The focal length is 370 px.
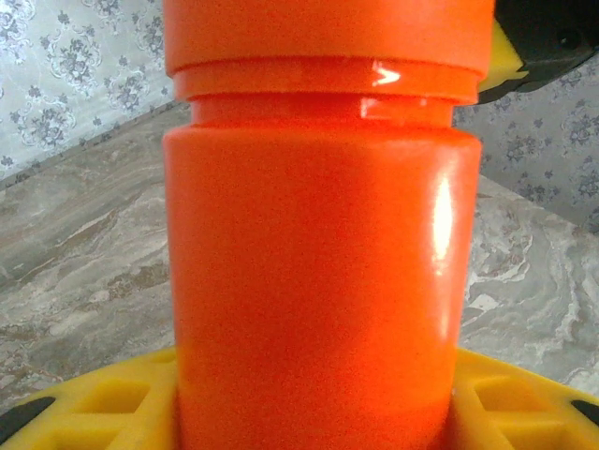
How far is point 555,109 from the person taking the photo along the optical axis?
52.1 centimetres

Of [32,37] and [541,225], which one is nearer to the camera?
[32,37]

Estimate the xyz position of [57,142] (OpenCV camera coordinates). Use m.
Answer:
(-0.312, -0.104, 0.459)

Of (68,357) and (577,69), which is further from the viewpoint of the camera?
(577,69)

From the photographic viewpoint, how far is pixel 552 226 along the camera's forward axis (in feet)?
1.69

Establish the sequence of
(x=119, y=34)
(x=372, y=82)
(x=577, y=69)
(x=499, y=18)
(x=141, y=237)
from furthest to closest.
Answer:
(x=577, y=69) > (x=119, y=34) > (x=141, y=237) > (x=499, y=18) > (x=372, y=82)

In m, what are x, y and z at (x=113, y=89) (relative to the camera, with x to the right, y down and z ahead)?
(-0.255, -0.182, 0.487)

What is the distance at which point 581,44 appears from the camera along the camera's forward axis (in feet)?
0.30

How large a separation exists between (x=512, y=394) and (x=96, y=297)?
36.8 cm

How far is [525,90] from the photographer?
10.8cm

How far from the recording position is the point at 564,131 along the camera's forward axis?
0.53 metres

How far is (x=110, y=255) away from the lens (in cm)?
37.9

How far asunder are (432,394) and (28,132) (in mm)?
518

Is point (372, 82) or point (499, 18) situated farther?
point (499, 18)

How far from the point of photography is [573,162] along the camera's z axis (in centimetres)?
54.7

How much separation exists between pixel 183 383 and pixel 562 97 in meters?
0.62

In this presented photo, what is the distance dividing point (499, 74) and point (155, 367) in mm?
106

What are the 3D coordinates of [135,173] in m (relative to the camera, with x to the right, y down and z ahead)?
(-0.212, -0.065, 0.460)

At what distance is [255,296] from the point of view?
0.05 metres

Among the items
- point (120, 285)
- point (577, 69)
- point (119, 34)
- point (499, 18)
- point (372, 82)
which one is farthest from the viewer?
point (577, 69)

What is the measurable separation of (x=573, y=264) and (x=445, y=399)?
0.52m

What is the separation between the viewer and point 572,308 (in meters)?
0.43

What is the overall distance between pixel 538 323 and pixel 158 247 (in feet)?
1.40
